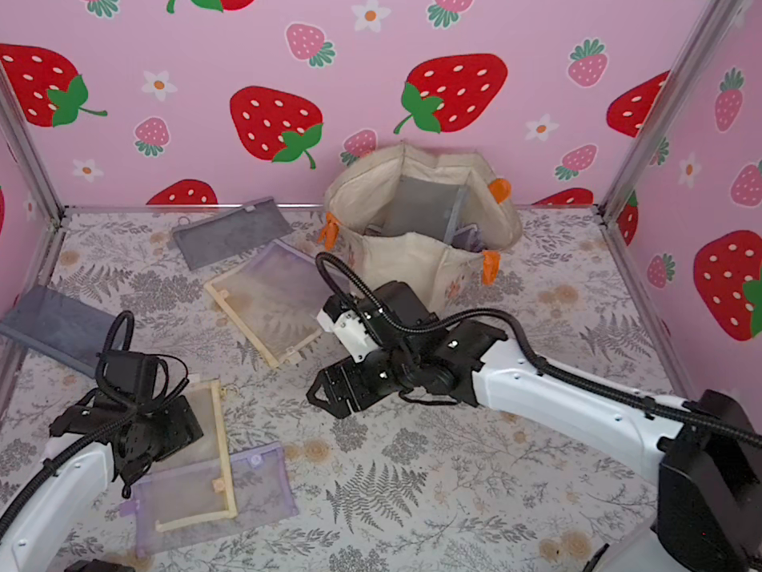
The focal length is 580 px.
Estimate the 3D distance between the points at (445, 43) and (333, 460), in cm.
70.5
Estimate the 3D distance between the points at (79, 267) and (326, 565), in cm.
70.5
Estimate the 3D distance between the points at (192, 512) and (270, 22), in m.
0.775
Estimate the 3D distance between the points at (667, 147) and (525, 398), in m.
0.808
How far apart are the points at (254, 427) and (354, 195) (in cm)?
43.4
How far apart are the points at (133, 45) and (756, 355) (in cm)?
109.9
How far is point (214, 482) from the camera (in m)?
0.867
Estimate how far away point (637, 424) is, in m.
0.479
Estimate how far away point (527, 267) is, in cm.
114.7
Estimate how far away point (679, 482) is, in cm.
43.3
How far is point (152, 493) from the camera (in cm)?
86.6
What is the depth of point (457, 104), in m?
1.091
